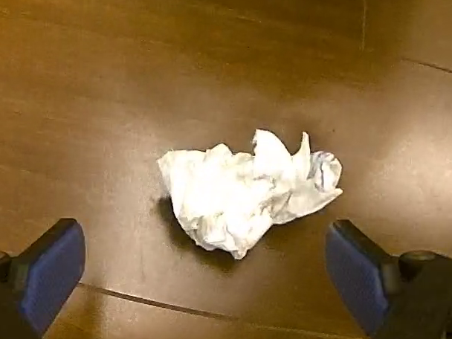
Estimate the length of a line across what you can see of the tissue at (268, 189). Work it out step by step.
Actual size ≈ 6.2 cm
Endpoints: (174, 212), (340, 173)
Size in the image = √((340 − 174)² + (212 − 173)²) = 171 px
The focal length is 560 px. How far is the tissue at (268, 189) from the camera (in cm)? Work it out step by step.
Distance = focal length × actual size / size in the image = 560 × 6.2 / 171 = 20.3 cm
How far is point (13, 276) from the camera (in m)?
0.102
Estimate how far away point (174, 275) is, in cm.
21.3
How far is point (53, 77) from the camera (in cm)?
24.6
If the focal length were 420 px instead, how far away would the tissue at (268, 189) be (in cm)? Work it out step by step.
Distance = focal length × actual size / size in the image = 420 × 6.2 / 171 = 15.2 cm
